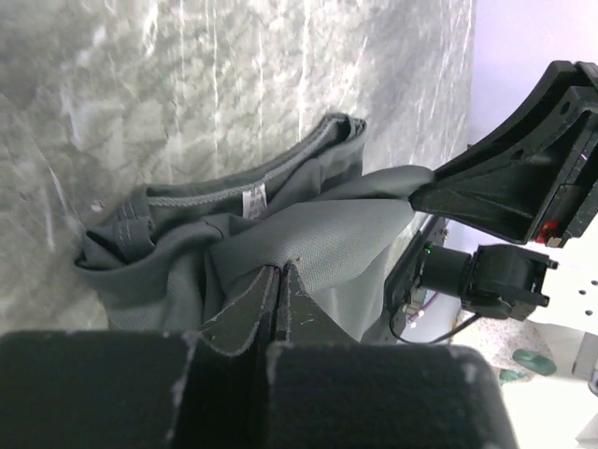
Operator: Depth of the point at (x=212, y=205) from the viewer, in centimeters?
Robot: Maybe 19.6 centimeters.
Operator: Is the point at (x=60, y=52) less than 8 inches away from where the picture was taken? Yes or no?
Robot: yes
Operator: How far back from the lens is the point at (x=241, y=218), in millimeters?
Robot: Estimated at 205 millimeters.
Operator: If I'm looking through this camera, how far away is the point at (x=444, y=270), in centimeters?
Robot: It's roughly 47.2 centimeters from the lens.
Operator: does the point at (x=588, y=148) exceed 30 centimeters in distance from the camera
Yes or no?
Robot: no
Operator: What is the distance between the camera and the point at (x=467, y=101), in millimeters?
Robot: Maybe 587 millimeters.
